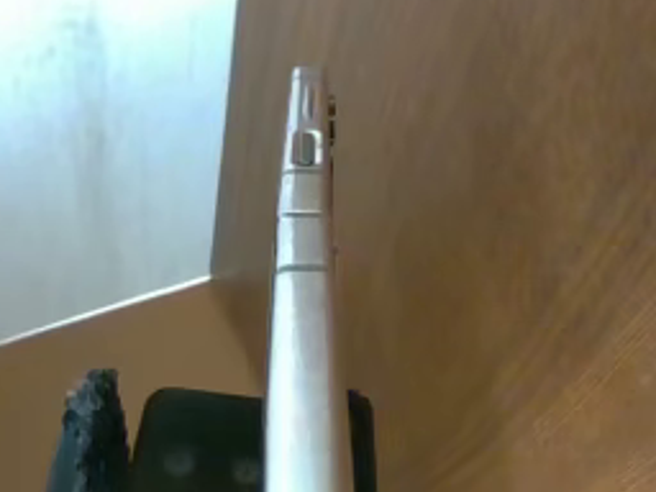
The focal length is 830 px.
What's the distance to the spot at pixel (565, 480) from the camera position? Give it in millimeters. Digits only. 435
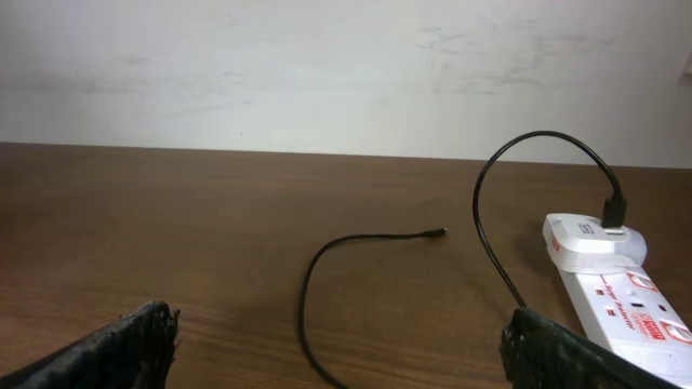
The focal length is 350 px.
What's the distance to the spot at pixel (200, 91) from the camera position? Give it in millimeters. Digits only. 640
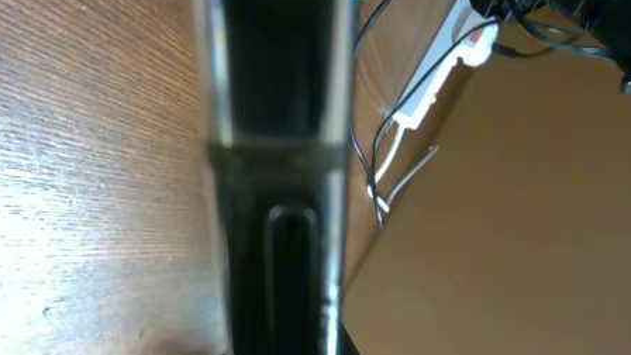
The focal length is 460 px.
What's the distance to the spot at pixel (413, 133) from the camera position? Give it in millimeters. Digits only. 718
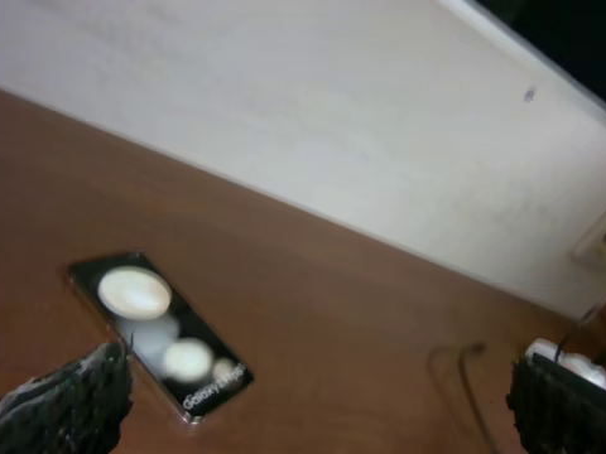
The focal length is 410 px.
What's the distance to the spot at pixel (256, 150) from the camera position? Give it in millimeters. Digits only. 612
